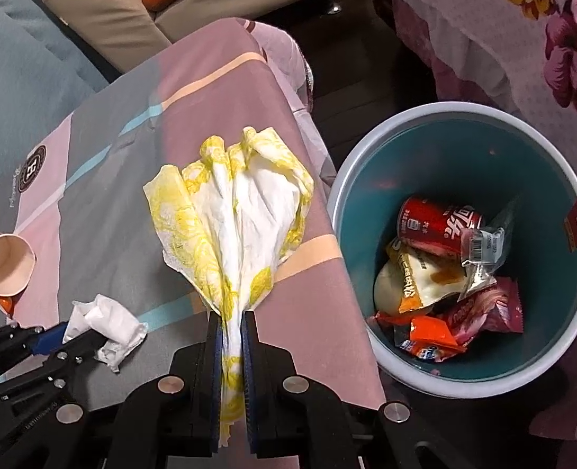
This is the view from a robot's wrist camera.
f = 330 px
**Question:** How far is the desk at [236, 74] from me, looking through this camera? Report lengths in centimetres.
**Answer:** 27.7 cm

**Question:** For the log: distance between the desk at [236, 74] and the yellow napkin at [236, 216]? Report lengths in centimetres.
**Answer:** 20.7 cm

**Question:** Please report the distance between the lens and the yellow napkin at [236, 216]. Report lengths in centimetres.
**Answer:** 12.8 cm

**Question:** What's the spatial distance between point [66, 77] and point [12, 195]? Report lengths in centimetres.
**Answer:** 57.7 cm

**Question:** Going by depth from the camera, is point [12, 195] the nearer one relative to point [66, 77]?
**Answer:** yes

